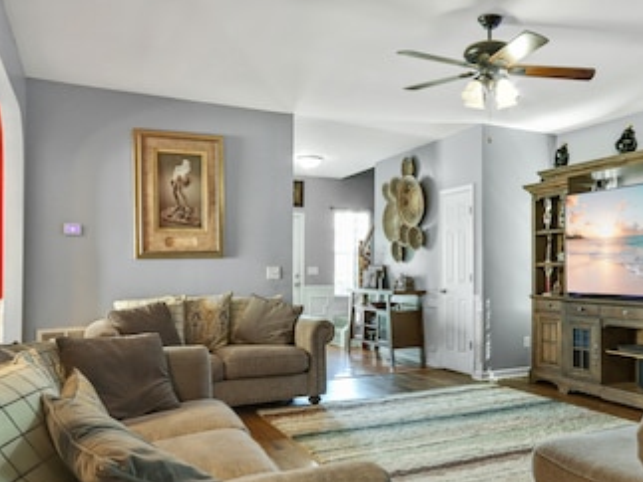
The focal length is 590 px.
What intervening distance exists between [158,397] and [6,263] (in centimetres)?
269

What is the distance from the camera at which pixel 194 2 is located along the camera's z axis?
3.55m

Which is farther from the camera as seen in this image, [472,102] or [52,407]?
[472,102]

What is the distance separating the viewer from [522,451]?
335 cm

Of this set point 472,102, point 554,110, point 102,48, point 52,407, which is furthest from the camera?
point 554,110

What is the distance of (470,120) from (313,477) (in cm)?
513

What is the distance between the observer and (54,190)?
527cm

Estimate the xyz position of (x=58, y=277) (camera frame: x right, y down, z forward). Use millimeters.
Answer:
(-2057, 311, 5264)

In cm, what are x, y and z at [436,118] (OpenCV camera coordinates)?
(116, -120, 576)

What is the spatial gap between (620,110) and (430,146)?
89.3 inches

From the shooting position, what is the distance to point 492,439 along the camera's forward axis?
3.62 meters

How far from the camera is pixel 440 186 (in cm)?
661

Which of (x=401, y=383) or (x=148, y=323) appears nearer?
(x=148, y=323)

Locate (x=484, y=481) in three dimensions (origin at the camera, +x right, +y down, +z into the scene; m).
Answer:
(0.84, 1.23, 2.89)

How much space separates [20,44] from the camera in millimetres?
4460

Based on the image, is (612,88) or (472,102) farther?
(612,88)

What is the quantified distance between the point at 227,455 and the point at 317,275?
7.21m

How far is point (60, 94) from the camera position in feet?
17.4

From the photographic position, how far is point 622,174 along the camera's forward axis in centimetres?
504

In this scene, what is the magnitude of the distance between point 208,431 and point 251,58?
2769 millimetres

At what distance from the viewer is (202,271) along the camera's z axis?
5589 millimetres

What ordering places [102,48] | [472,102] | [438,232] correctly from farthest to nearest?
[438,232], [102,48], [472,102]

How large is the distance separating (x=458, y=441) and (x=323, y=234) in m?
6.02
